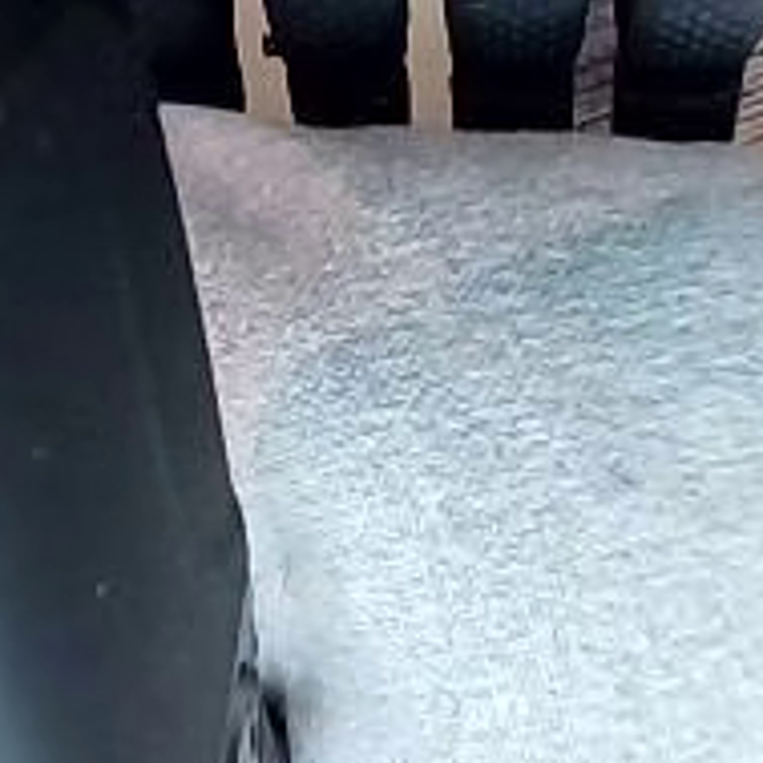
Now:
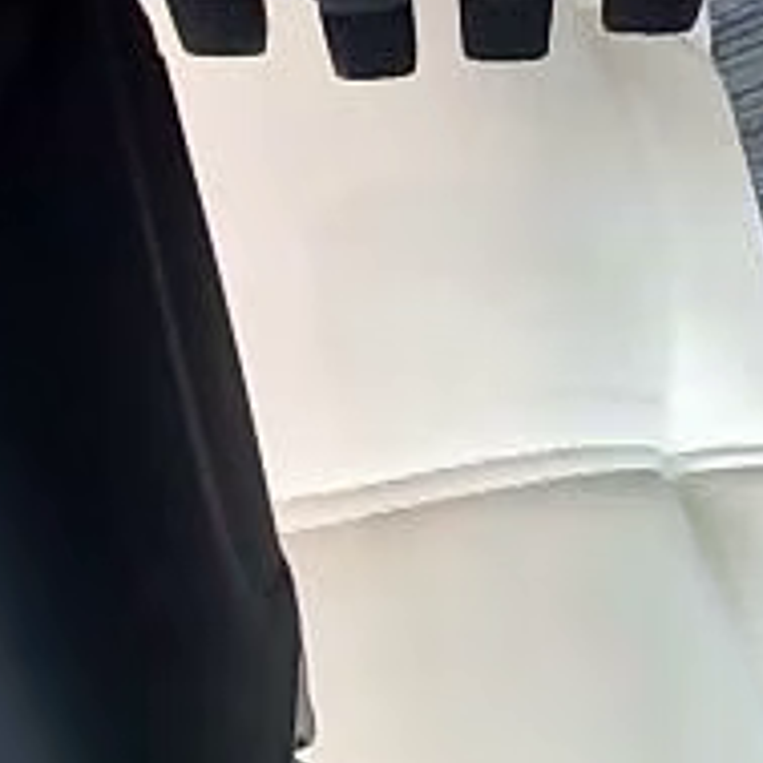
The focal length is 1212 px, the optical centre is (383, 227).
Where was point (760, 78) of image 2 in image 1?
out of view
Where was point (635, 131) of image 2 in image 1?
out of view
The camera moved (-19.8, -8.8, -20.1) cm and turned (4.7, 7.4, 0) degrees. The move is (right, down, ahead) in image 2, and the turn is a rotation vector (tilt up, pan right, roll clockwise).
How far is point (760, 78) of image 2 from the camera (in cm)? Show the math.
Match in image 1: out of view, so can't triangulate
Depth ≈ 65.5 cm
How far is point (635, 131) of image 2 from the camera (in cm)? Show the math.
Match in image 1: out of view, so can't triangulate
Depth ≈ 42.8 cm
